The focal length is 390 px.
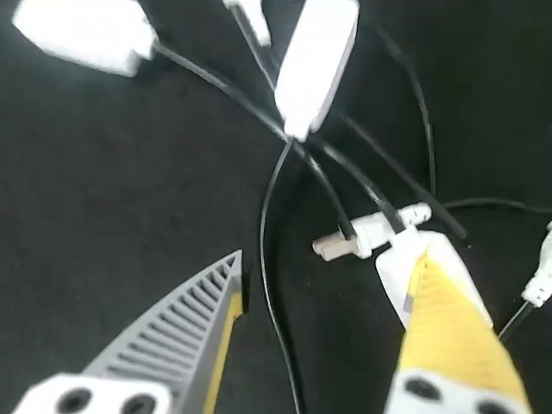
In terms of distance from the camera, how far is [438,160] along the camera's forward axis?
0.18 m

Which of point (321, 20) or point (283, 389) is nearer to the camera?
point (321, 20)

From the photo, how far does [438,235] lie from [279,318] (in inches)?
3.09

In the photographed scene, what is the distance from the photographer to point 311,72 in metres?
0.16

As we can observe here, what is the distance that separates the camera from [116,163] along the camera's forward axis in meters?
0.18

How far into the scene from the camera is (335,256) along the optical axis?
165 mm

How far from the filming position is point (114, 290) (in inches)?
7.02

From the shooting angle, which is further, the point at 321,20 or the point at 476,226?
the point at 476,226

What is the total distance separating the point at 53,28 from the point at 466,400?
7.52 inches

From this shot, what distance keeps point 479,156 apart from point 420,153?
28 millimetres

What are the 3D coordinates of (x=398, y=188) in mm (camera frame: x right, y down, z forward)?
(61, -6, 183)

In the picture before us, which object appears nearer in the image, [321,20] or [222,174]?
[321,20]

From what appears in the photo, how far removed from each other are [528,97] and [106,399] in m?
0.21

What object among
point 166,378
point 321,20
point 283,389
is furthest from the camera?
point 283,389

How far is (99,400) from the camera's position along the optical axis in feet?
0.23

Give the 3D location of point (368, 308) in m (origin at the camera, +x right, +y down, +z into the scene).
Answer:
(0.047, 0.049, 0.180)

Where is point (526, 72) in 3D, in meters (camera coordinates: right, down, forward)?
(0.125, -0.062, 0.188)

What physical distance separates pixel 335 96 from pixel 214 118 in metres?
0.06

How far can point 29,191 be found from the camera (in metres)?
0.18

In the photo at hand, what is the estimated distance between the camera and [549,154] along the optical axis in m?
0.19

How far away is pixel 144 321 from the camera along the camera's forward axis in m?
0.09

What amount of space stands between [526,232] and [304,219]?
10.3cm

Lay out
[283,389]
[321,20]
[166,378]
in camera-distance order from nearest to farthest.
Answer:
[166,378]
[321,20]
[283,389]
